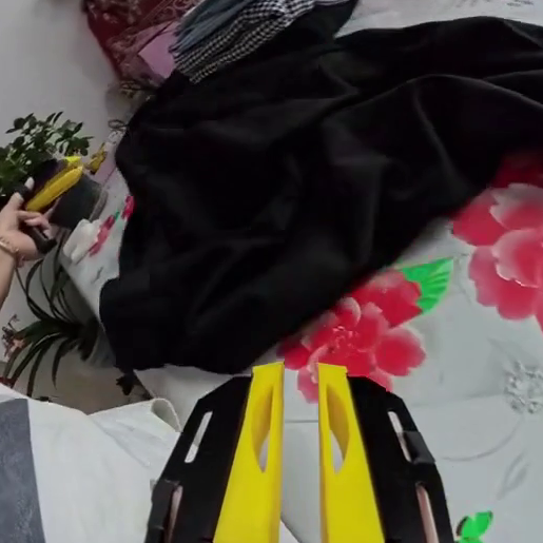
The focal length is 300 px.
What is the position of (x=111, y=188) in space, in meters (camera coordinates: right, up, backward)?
(-0.509, 0.300, -0.910)

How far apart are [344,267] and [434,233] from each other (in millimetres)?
84

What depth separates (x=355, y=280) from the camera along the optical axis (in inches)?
9.98

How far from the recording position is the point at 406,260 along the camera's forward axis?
0.774ft

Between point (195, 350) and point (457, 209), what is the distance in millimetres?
277

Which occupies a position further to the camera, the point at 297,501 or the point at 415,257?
the point at 415,257

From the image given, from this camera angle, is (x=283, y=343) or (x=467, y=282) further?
(x=283, y=343)

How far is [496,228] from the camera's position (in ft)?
0.67

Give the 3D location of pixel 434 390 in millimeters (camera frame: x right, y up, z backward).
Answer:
(115, -76, -175)

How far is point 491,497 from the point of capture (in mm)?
116

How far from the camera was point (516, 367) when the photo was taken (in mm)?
151

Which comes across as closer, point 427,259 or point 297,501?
point 297,501

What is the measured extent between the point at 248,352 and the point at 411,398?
15.1 cm

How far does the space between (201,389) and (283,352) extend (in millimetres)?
107

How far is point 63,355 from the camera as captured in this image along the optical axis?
1.13 metres

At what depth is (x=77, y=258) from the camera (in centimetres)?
80.5

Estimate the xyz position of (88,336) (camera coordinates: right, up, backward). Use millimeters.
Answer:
(-799, -228, -1142)

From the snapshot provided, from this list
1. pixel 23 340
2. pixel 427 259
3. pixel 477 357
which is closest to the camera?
pixel 477 357

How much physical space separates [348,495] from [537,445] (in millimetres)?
170

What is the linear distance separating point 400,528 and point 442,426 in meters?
0.15

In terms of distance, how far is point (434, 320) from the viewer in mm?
200

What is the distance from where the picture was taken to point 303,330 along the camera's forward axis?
26.2 cm

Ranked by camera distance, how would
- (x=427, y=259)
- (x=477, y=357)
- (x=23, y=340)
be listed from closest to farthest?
(x=477, y=357)
(x=427, y=259)
(x=23, y=340)
